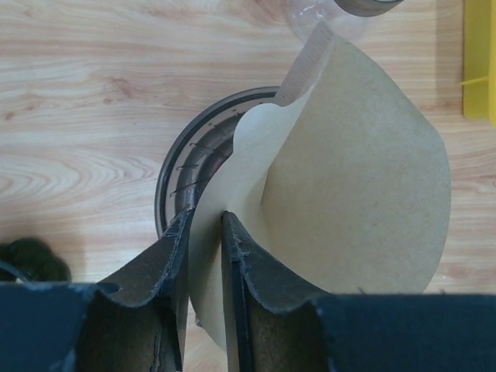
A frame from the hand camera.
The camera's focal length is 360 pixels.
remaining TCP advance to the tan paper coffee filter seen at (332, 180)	1.5 cm
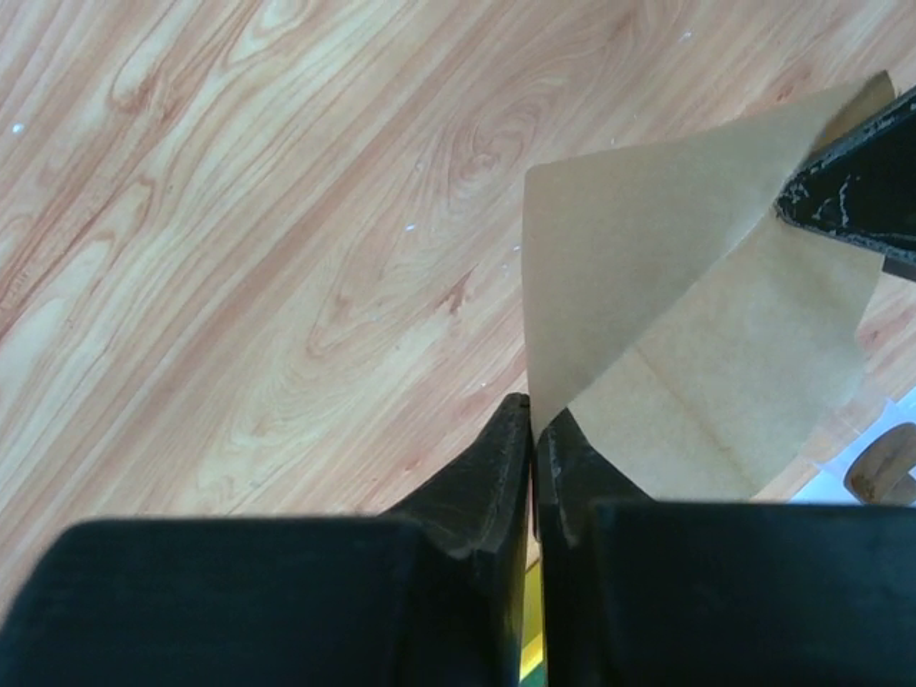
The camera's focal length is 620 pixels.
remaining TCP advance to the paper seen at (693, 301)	2.8 cm
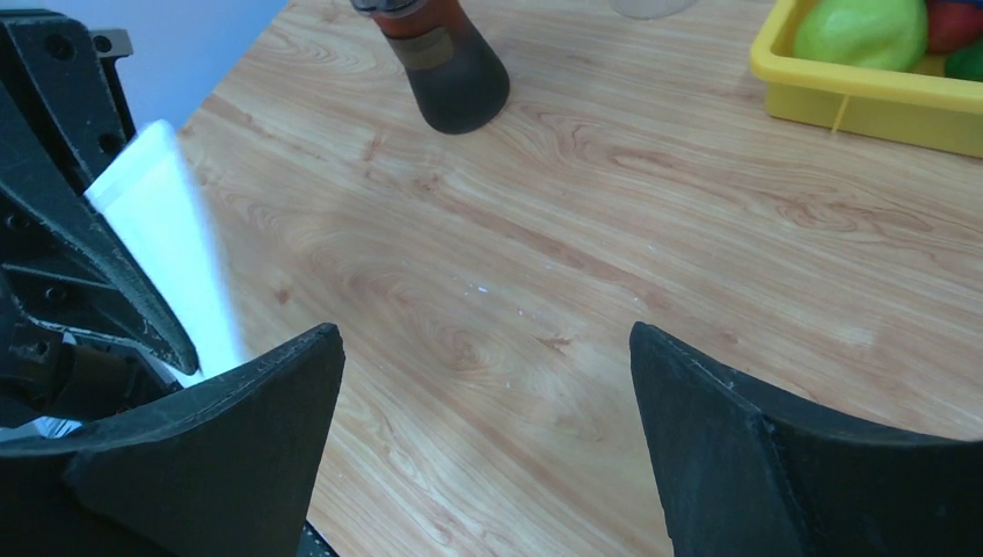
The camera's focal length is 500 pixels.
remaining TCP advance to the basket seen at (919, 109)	18.1 cm
